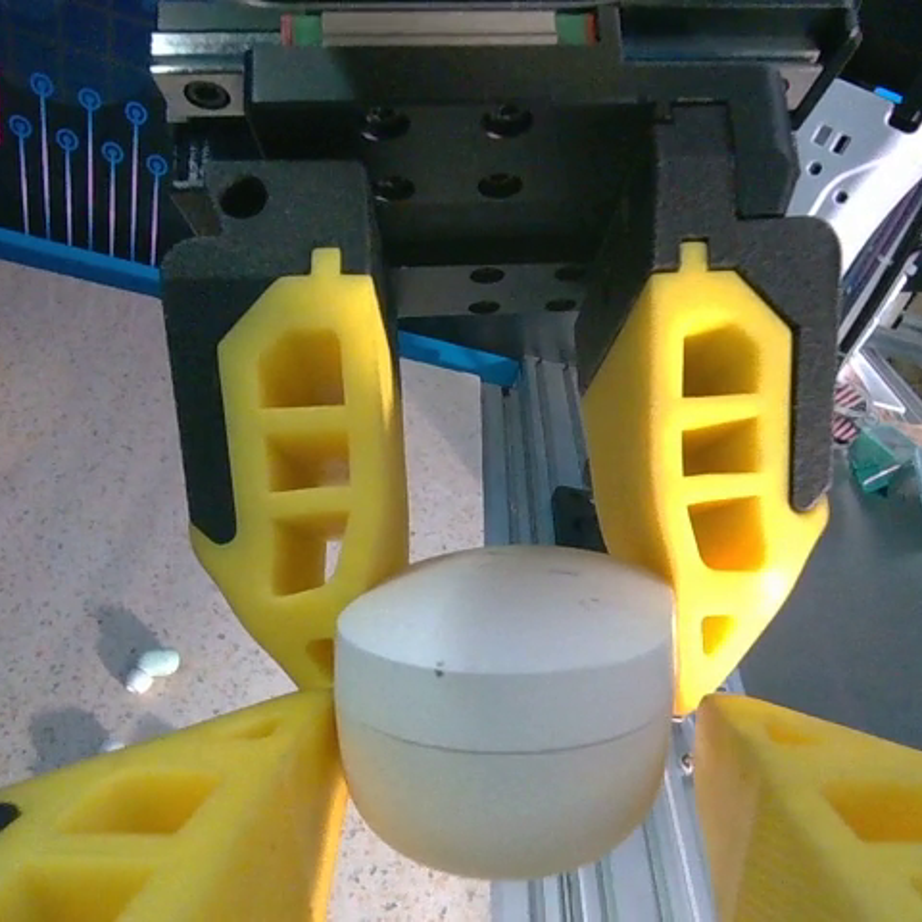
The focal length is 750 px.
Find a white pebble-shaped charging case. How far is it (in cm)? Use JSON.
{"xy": [502, 711], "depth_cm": 7.0}
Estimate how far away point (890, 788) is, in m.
0.066
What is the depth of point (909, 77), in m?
0.312
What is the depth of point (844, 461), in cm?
80.0
